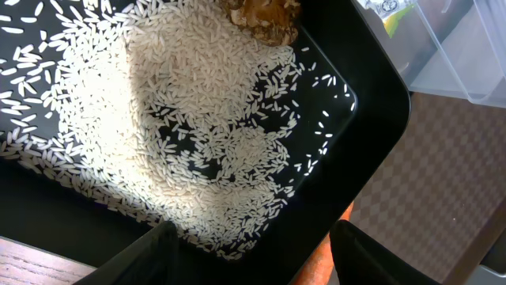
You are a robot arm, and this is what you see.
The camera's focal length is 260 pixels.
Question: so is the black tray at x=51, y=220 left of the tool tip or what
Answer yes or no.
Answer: Yes

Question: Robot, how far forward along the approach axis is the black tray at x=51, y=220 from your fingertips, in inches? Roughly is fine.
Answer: ~1 in

